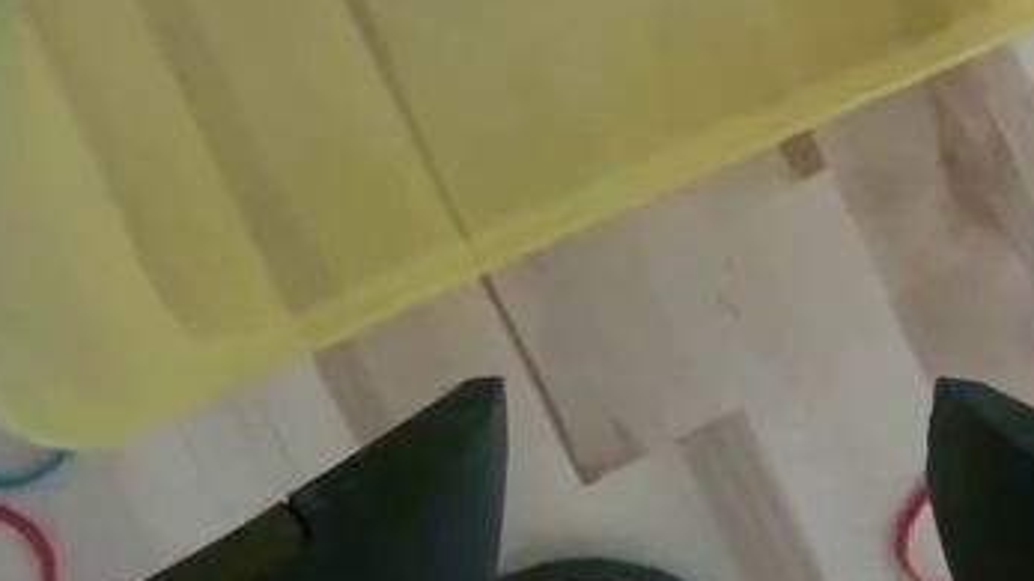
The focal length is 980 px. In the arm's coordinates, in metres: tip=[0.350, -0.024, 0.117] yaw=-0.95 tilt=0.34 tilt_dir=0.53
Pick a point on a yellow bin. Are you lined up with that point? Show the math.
Yellow bin: at (248, 64)
Spot straight below the gripper: (673, 335)
Offset right in the image ≈ -0.099 m
Offset up in the image ≈ 0.063 m
Image right, in the arm's axes = (cos(yaw), sin(yaw)) = (cos(-0.95), sin(-0.95)) = (0.582, -0.813)
Image up, in the arm's axes = (-sin(yaw), cos(yaw)) = (0.813, 0.582)
Move = offset right · image right + offset up · image up = -0.099 · (0.582, -0.813) + 0.063 · (0.813, 0.582) = (-0.006, 0.117) m
Goal = tip + move = (0.350, -0.024) + (-0.006, 0.117) = (0.344, 0.093) m
Distance to move = √((-0.006)² + 0.117²) = 0.117 m
Lined up (within 0.02 m)? 0.117 ≥ 0.02, so no
